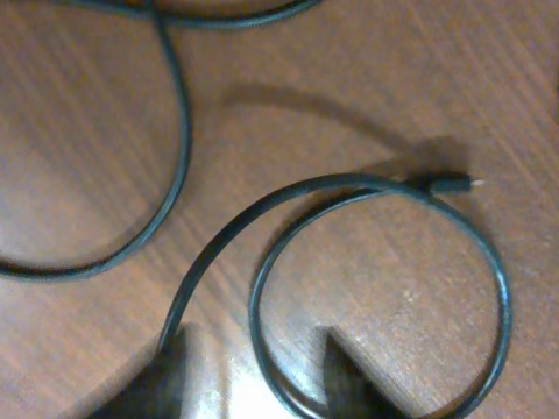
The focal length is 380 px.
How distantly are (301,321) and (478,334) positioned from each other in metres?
0.098

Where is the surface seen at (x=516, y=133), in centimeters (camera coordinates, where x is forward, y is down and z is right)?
(18.8, -3.7, 11.5)

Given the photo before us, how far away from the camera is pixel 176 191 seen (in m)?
0.182

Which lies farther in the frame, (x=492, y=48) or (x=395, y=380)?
(x=395, y=380)

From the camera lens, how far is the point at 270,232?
194 mm

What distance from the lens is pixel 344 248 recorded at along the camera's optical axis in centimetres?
19.7

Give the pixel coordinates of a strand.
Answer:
[503, 288]

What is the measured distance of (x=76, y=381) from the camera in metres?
0.209

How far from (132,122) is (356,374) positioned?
0.156 metres

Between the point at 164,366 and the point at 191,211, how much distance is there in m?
0.127

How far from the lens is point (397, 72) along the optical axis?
0.590ft

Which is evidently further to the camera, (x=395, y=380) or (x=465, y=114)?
(x=395, y=380)

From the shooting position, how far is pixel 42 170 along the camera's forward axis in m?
0.182

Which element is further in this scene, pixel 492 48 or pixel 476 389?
pixel 476 389

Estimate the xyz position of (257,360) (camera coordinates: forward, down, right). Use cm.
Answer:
(20.6, 8.3, -1.2)

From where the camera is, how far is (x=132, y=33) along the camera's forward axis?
0.559 ft

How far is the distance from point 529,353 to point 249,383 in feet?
0.515

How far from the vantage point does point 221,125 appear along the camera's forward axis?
18.1 cm
